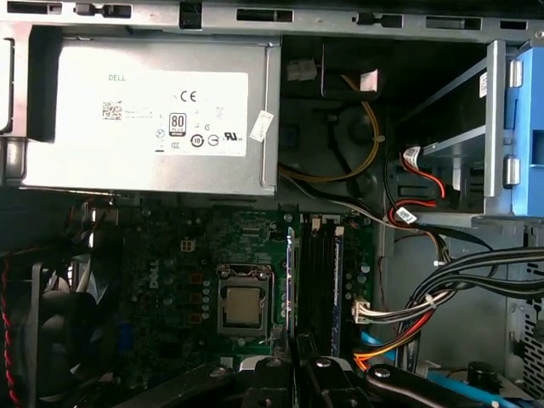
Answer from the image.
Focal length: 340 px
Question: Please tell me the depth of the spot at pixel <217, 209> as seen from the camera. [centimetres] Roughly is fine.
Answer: 31 cm.

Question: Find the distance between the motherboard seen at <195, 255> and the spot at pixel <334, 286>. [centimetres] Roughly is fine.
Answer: 13 cm.

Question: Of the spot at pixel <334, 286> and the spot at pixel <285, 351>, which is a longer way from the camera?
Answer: The spot at pixel <334, 286>.

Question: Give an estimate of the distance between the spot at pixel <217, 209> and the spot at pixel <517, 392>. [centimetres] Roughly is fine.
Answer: 31 cm.

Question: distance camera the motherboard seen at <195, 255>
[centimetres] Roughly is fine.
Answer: 31 cm.

